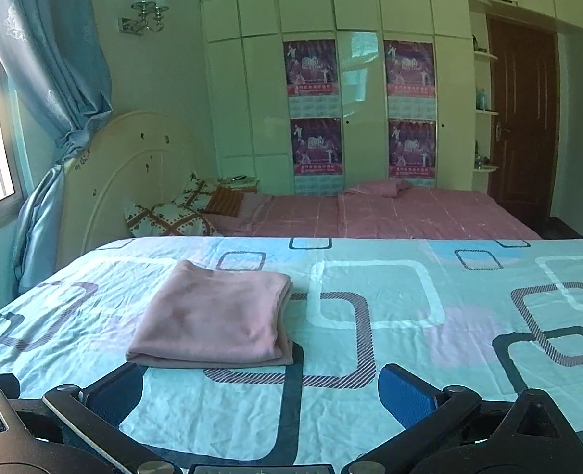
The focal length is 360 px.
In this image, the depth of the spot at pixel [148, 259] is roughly eighty-four centimetres.
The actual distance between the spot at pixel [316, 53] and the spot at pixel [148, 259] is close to two hundred twenty-three centimetres.
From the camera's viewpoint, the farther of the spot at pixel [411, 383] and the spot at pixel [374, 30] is the spot at pixel [374, 30].
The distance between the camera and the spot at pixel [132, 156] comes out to one hundred forty-nine centimetres.
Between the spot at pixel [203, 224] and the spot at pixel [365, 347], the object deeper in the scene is the spot at pixel [203, 224].
